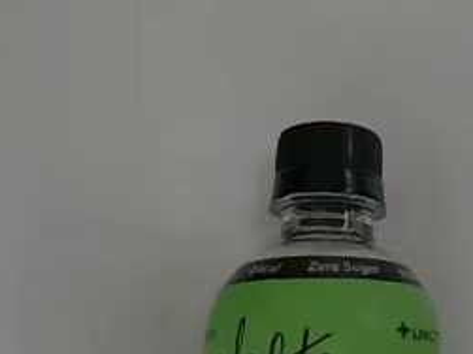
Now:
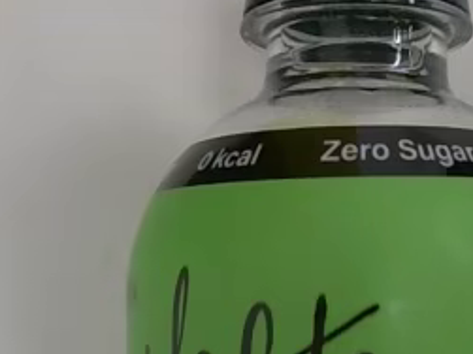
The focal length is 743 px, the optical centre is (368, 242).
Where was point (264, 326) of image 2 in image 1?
[280, 342]
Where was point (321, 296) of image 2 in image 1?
[306, 328]
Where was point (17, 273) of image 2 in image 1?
[128, 329]
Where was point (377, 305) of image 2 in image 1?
[331, 333]
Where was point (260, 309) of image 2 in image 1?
[278, 335]
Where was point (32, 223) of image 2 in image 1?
[139, 298]
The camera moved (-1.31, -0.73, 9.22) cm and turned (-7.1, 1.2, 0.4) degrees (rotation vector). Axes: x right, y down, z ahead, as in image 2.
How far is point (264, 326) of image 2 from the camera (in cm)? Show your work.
In image 1: (280, 342)
Lens distortion: small
Corrected for the turn = (280, 342) rotated by (7.1, -1.2, -0.4) degrees = (265, 250)
Parallax in y = 250 - 326 = -76 px
Pixels from centre = 250 - 242 = 8 px
Depth = (focal length × move down - pixels from centre × move ahead) / parallax = (743 × (-0.73) - 8 × 9.22) / (-76) = (-542.39 - 73.76) / (-76) = -616.15 / (-76) = 8.1 cm
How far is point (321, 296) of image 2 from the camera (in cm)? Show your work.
In image 1: (306, 328)
Lens distortion: small
Corrected for the turn = (306, 328) rotated by (7.1, -1.2, -0.4) degrees = (291, 236)
Parallax in y = 236 - 296 = -60 px
Pixels from centre = 236 - 242 = -6 px
Depth = (focal length × move down - pixels from centre × move ahead) / parallax = (743 × (-0.73) - (-6) × 9.22) / (-60) = (-542.39 - (-55.32)) / (-60) = -487.07 / (-60) = 8.1 cm
